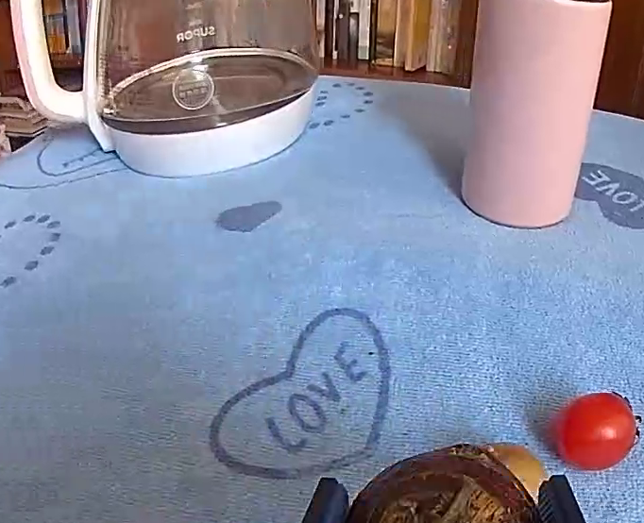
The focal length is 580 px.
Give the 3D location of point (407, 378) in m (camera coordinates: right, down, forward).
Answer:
(0.031, 0.042, 0.207)

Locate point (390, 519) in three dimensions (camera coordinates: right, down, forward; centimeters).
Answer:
(1.1, 4.7, 9.8)

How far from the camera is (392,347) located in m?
0.22

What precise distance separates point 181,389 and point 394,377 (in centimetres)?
7.9

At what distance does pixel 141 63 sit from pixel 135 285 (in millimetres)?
149

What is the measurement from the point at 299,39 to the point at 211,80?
70mm

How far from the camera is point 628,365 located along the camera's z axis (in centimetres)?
20.4

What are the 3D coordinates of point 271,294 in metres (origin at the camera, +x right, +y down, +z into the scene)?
(-0.022, 0.013, 0.246)

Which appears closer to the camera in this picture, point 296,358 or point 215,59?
point 296,358

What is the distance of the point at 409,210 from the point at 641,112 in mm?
1058

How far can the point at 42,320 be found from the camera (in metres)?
0.24

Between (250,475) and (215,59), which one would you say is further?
(215,59)

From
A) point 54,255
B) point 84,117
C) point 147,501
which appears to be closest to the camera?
point 147,501

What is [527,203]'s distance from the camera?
0.935ft

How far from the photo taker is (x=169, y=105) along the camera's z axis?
1.060ft

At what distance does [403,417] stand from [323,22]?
1166mm

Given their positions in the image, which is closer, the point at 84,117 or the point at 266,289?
the point at 266,289

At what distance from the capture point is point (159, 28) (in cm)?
32.1

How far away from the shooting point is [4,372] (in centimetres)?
21.3

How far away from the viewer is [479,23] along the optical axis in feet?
0.85

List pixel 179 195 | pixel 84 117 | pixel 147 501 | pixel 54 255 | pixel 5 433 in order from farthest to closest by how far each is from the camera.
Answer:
1. pixel 84 117
2. pixel 179 195
3. pixel 54 255
4. pixel 5 433
5. pixel 147 501

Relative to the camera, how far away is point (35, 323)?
236 mm

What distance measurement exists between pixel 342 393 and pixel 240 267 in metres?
0.09
